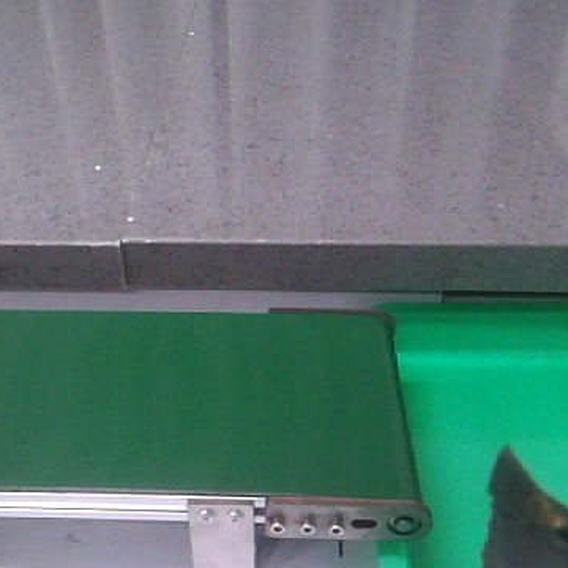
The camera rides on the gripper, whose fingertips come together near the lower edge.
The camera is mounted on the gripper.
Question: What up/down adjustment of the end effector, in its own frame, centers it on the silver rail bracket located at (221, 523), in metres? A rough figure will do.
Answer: The gripper's vertical error to the silver rail bracket located at (221, 523), expressed in its own frame, is 0.16 m down.

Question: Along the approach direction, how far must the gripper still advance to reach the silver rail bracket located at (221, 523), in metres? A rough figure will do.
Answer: The remaining forward travel before the fingers are even with the silver rail bracket located at (221, 523) is 0.24 m.

